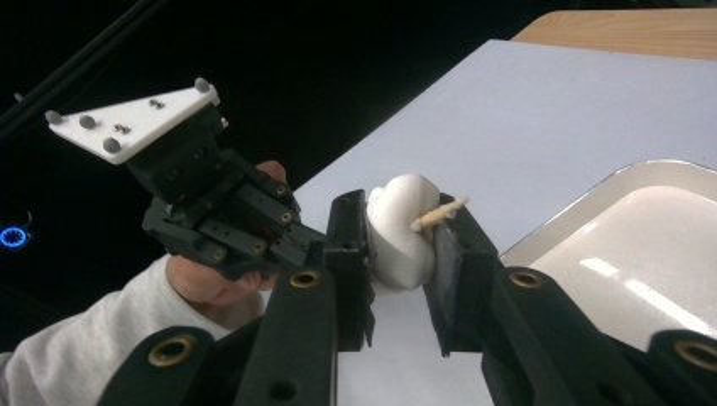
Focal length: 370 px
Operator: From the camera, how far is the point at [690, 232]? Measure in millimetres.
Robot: about 216 millimetres
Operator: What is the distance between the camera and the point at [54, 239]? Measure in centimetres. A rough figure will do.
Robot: about 100 centimetres
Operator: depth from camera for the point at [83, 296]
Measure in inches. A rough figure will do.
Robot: about 43 inches
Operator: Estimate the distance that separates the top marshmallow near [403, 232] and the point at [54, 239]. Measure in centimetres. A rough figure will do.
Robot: about 125 centimetres
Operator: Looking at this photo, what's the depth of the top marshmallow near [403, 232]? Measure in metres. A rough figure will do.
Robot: about 0.09 metres
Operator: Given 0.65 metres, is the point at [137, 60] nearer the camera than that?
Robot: nope
